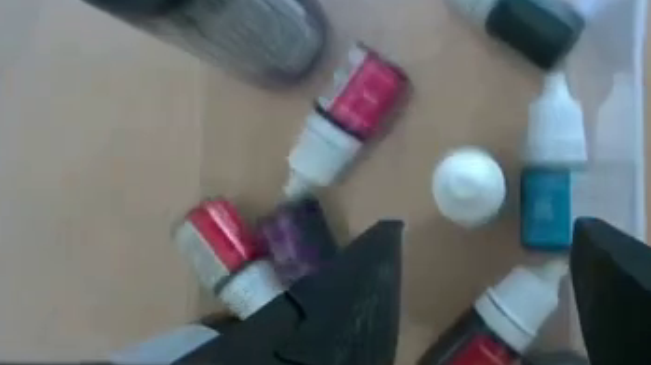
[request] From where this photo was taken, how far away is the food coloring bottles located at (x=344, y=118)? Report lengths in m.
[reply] 0.174
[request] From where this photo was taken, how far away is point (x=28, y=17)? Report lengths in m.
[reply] 0.224
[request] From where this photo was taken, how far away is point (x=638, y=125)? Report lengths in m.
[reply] 0.166
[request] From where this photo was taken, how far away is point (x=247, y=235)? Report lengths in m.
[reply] 0.183
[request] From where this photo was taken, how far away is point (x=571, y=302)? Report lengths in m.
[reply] 0.170
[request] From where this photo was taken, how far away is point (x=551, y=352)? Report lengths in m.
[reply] 0.168
